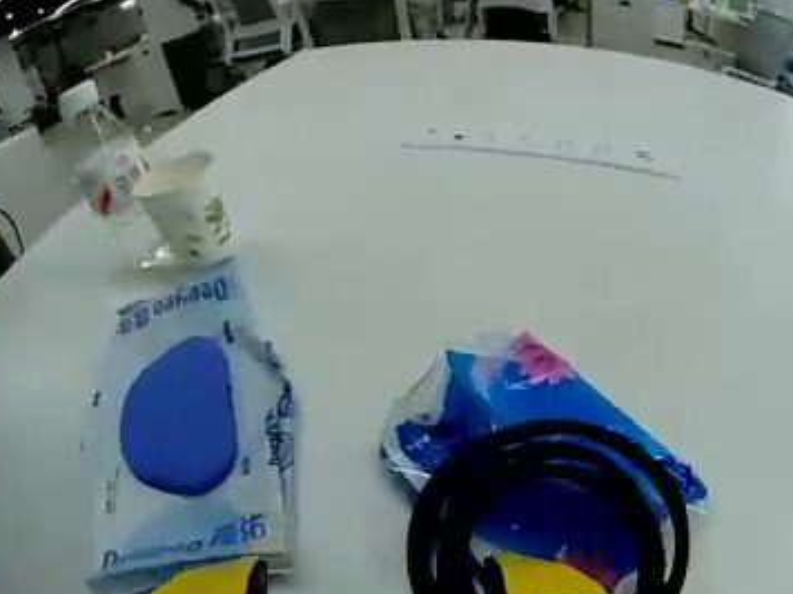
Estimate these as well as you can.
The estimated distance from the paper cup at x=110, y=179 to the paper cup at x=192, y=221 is 8.3 cm.
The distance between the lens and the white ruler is 40.7 cm.
